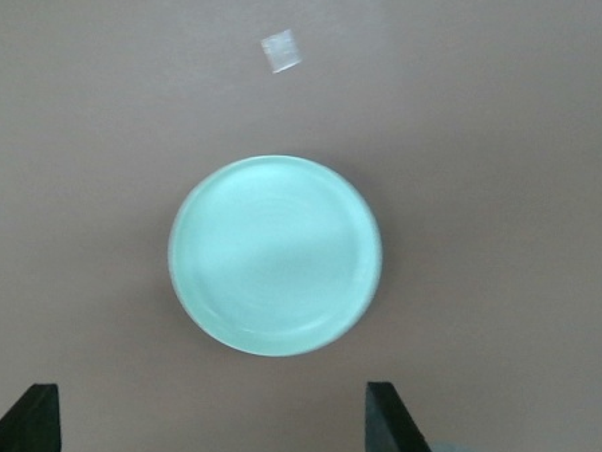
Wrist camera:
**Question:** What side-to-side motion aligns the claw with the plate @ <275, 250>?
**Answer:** 3.7 centimeters right

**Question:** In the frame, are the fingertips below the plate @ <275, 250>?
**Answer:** yes

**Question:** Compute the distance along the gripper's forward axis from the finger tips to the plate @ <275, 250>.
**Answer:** 31.6 centimeters

